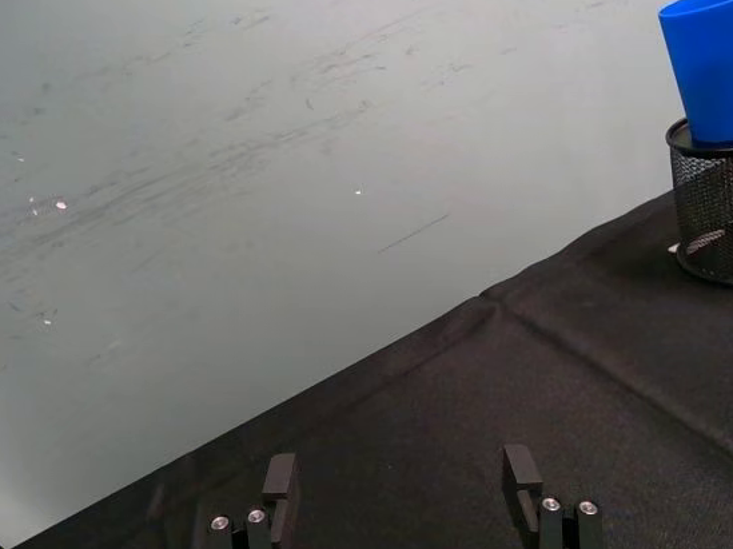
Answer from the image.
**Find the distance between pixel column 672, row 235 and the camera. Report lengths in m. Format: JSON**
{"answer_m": 0.419}

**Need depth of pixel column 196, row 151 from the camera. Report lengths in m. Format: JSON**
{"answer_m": 0.630}

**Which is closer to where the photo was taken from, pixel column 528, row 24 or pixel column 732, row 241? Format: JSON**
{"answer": "pixel column 732, row 241"}

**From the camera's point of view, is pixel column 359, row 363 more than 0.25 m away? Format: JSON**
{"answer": true}

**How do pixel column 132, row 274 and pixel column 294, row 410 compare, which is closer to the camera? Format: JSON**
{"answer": "pixel column 294, row 410"}

